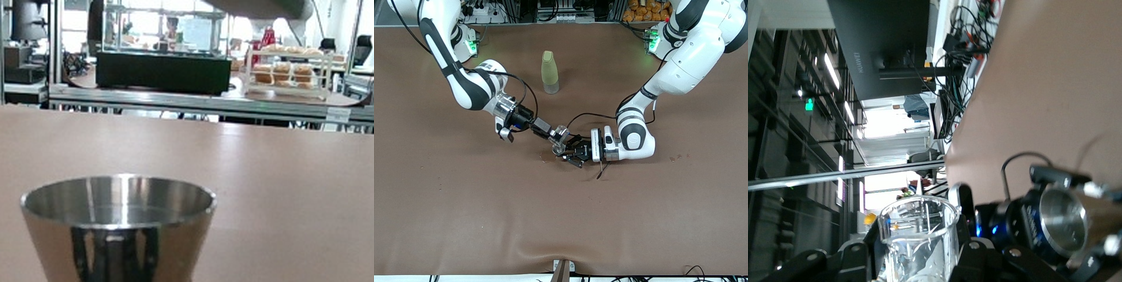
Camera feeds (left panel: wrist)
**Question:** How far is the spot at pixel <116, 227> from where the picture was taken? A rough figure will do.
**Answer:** 99 millimetres.

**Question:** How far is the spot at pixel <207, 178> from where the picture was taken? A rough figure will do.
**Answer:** 785 millimetres.

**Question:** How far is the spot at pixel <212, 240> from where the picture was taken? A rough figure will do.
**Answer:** 538 millimetres.

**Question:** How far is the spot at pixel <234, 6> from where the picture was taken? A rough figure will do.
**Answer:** 248 millimetres.

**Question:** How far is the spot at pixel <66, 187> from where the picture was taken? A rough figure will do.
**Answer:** 132 millimetres.

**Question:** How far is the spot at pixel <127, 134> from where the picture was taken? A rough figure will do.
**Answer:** 1071 millimetres.

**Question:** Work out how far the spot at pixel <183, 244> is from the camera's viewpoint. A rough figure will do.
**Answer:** 106 millimetres.

